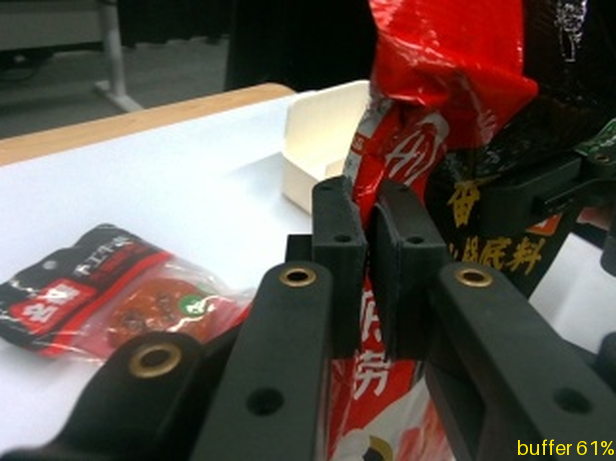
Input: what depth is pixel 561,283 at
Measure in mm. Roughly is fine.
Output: 389 millimeters from the camera.
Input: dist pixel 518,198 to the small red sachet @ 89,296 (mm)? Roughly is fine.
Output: About 257 millimeters, straight-line.
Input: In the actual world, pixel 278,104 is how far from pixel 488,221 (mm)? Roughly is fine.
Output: The distance is about 471 millimeters.
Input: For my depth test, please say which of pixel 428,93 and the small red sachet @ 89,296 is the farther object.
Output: It would be the small red sachet @ 89,296.
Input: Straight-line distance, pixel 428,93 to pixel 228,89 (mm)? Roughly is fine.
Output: I'd say 1530 millimeters.
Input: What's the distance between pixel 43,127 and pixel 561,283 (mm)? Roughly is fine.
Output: It comes to 1720 millimeters.
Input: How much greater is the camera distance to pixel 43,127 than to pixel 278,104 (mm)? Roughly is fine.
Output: The gap is 975 millimeters.
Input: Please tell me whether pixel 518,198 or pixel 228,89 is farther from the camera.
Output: Pixel 228,89 is the farther one.
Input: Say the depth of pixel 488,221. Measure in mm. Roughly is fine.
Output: Looks like 146 millimeters.
